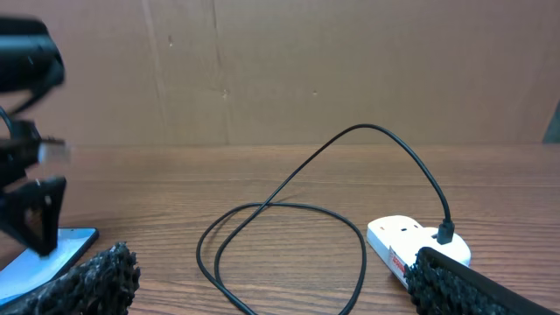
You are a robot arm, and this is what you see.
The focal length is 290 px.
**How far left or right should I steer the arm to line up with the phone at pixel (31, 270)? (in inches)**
Probably 11.2 in to the left.

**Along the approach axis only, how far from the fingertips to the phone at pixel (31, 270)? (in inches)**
Approximately 6.6 in.

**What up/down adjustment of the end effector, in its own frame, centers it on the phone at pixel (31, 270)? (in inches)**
The gripper should go 7.2 in down.

